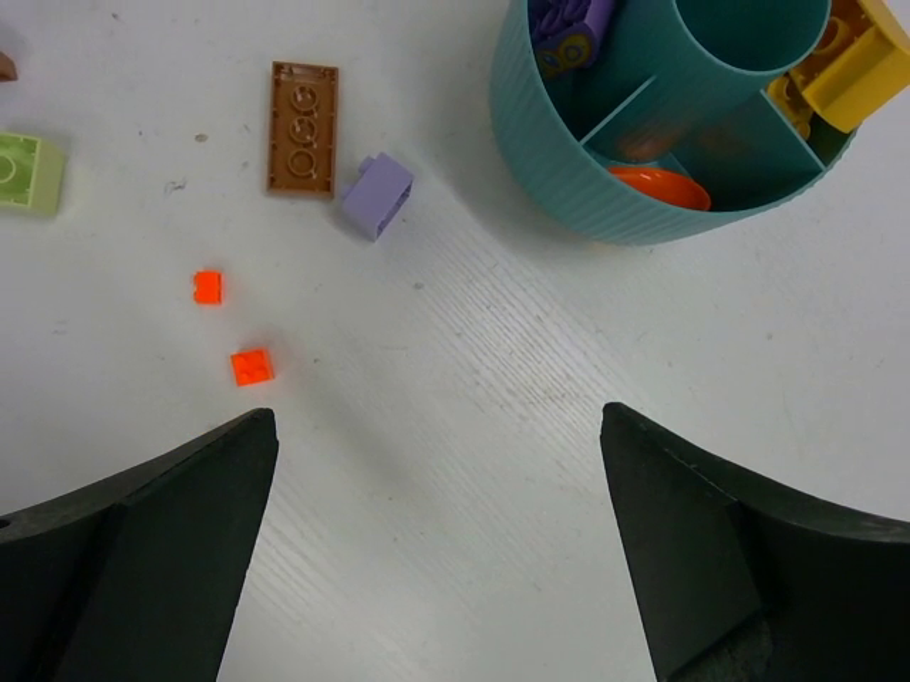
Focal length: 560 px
(1) sideways offset the yellow lego at pixel (x=858, y=67) vs gripper
A. right: 15.4 centimetres
B. left: 15.4 centimetres
Solution: A.
(2) how far is the lilac brick at pixel (x=380, y=192) off the gripper centerline, left or right?
A. right: 3.0 centimetres
B. left: 3.0 centimetres
Solution: B.
(3) Given the gripper's current pointing direction, how far ahead of the fingertips is the lilac brick at pixel (x=380, y=192)?
A. 13.9 centimetres
B. 25.7 centimetres
Solution: A.
(4) Depth of the yellow lego at pixel (x=858, y=67) from the viewer?
A. 10.7 centimetres
B. 20.6 centimetres
Solution: B.
